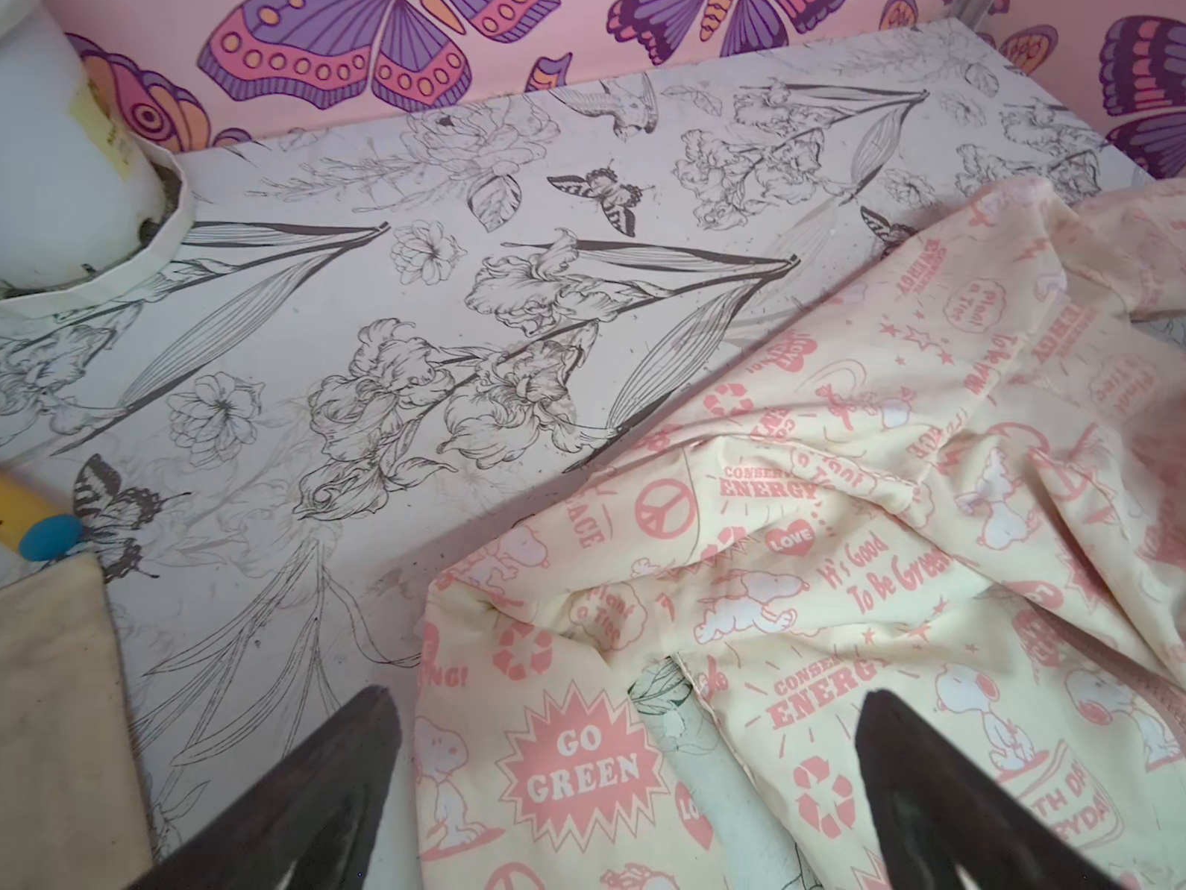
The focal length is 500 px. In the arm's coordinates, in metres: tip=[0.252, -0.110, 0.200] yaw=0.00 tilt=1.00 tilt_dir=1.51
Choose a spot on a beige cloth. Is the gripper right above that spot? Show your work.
Beige cloth: at (40, 798)
Spot straight below the gripper: (598, 735)
Error right in the picture ≈ -0.246 m
Error up in the picture ≈ -0.023 m
Picture right, in the arm's axes = (cos(yaw), sin(yaw)) = (cos(0.00), sin(0.00)) = (1.000, 0.000)
Picture up, in the arm's axes = (-sin(yaw), cos(yaw)) = (0.000, 1.000)
Move = error right · picture right + error up · picture up = -0.246 · (1.000, 0.000) + (-0.023) · (0.000, 1.000) = (-0.246, -0.023) m
Goal = tip + move = (0.252, -0.110) + (-0.246, -0.023) = (0.006, -0.133) m
Distance to move = √((-0.246)² + (-0.023)²) = 0.247 m
Lined up (within 0.02 m)? 0.247 ≥ 0.02, so no
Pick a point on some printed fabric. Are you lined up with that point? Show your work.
Printed fabric: at (970, 506)
Spot straight below the gripper: (598, 735)
Error right in the picture ≈ 0.221 m
Error up in the picture ≈ 0.113 m
Picture right, in the arm's axes = (cos(yaw), sin(yaw)) = (cos(0.00), sin(0.00)) = (1.000, 0.000)
Picture up, in the arm's axes = (-sin(yaw), cos(yaw)) = (0.000, 1.000)
Move = error right · picture right + error up · picture up = 0.221 · (1.000, 0.000) + 0.113 · (0.000, 1.000) = (0.221, 0.113) m
Goal = tip + move = (0.252, -0.110) + (0.221, 0.113) = (0.473, 0.003) m
Distance to move = √(0.221² + 0.113²) = 0.248 m
Lined up (within 0.02 m)? 0.248 ≥ 0.02, so no
